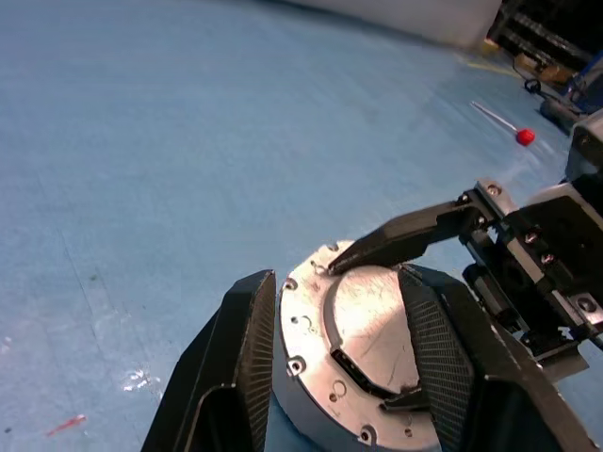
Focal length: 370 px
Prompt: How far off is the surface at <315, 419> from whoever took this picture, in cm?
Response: around 14 cm

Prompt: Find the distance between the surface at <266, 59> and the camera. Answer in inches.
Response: around 16 in

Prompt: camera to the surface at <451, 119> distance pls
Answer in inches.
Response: around 21 in

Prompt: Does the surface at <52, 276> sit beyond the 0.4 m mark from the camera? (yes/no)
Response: no

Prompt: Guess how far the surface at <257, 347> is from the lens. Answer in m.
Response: around 0.08 m

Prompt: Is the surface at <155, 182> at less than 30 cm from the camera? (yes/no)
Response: yes

